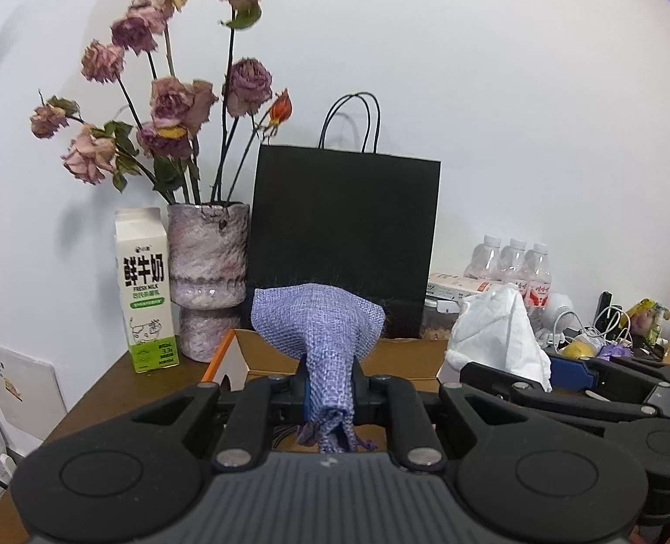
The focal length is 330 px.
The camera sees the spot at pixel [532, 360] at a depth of 14 cm.
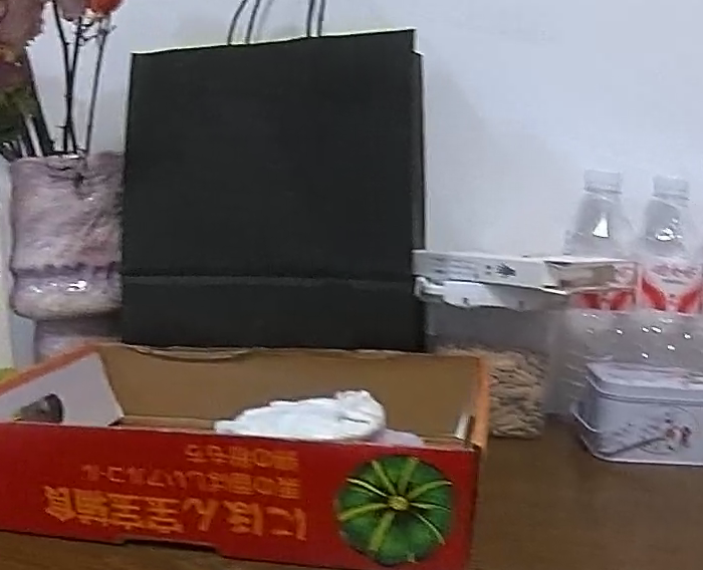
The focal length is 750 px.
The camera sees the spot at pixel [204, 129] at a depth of 61 cm.
